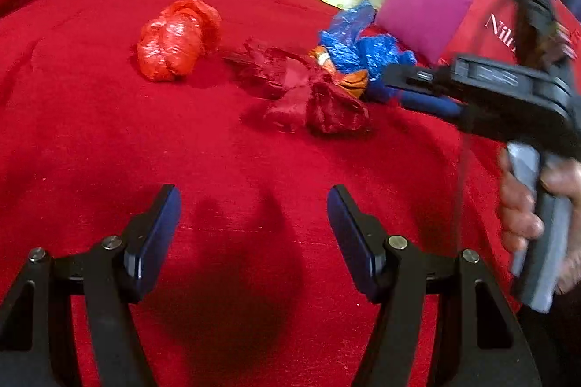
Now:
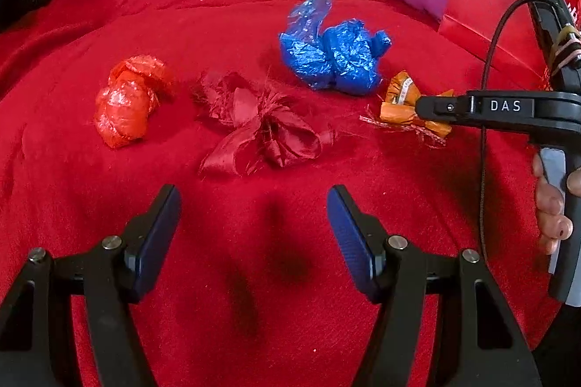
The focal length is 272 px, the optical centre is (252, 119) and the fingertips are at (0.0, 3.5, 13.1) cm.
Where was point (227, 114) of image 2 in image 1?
[276, 77]
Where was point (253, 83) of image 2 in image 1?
[303, 57]
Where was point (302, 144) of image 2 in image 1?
[344, 117]
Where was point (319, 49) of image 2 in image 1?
[355, 53]
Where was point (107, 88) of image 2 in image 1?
[162, 19]
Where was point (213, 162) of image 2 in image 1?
[281, 109]
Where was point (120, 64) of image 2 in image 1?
[185, 0]
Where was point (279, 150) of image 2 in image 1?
[323, 117]
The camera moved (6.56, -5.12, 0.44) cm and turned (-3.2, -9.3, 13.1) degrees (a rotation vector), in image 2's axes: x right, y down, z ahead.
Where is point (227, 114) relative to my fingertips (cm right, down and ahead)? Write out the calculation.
Same point in image 1: (276, 77)
Lens distortion: small
Without the rotation = (276, 77) rotated by (3.2, 9.3, -13.1) degrees = (309, 50)
Disparity in x = 309 - 227 = 82 px
Pixels from centre = 309 - 252 = 57 px
Depth = (focal length * move right - pixels from centre * move ahead) / disparity = (272 * 6.56 - 57 * 0.44) / 82 = (1784.32 - 25.08) / 82 = 1759.24 / 82 = 21.5 cm
Right of the camera = (x - centre x) * depth / focal length = (227 - 252) * 21.5 / 272 = -2.0 cm
Down from the camera = (y - centre y) * depth / focal length = (114 - 119) * 21.5 / 272 = -0.4 cm
From the fingertips = (right, down, depth) - fingertips = (-2.0, -0.4, 21.5) - (0.0, 3.5, 13.1) = (-2.0, -3.9, 8.4) cm
Would the fingertips close on that exact spot? no
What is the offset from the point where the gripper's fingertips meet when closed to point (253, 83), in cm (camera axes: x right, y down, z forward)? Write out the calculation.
Same point in image 1: (303, 57)
Lens distortion: small
Without the rotation = (303, 57) rotated by (3.2, 9.3, -13.1) degrees = (333, 22)
Disparity in x = 333 - 253 = 80 px
Pixels from centre = 333 - 252 = 81 px
Depth = (focal length * move right - pixels from centre * move ahead) / disparity = (272 * 6.56 - 81 * 0.44) / 80 = (1784.32 - 35.64) / 80 = 1748.68 / 80 = 21.9 cm
Right of the camera = (x - centre x) * depth / focal length = (253 - 252) * 21.9 / 272 = 0.1 cm
Down from the camera = (y - centre y) * depth / focal length = (83 - 119) * 21.9 / 272 = -2.9 cm
From the fingertips = (right, down, depth) - fingertips = (0.1, -2.9, 21.9) - (0.0, 3.5, 13.1) = (0.1, -6.4, 8.8) cm
Would the fingertips close on that exact spot? no
